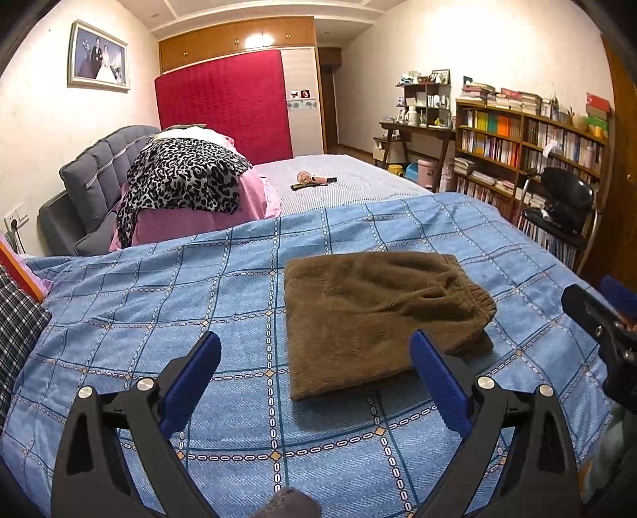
1. Relative to the camera, is the brown fleece pants located at (378, 315) farther off than the blue checked bedspread located at (120, 303)?
No.
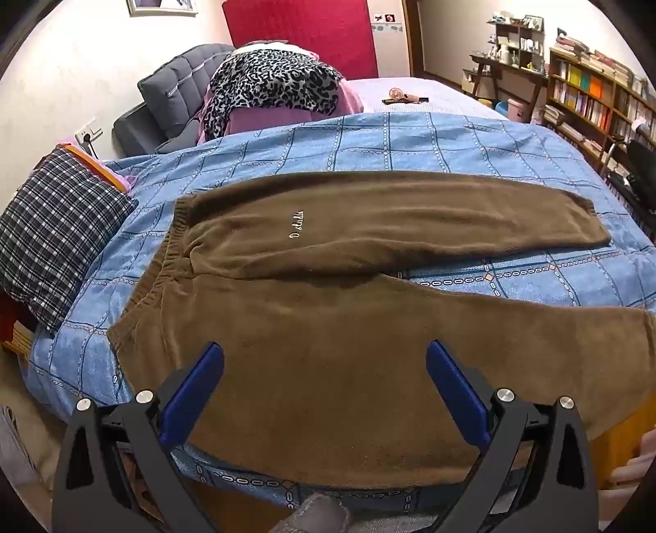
2. Relative to the camera, is the surface at (346, 247) farther off than the blue checked bedspread located at (390, 139)?
No.
